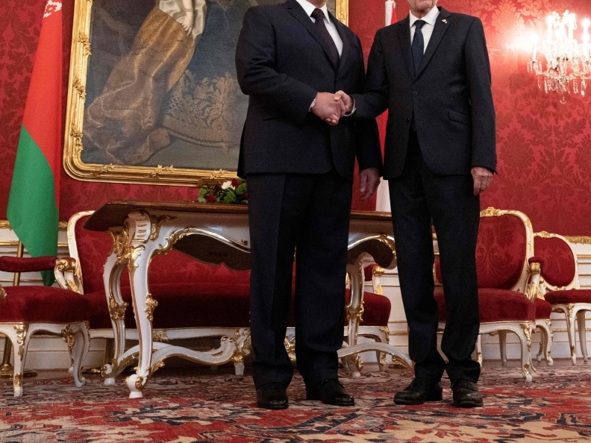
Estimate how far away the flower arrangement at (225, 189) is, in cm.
294.3
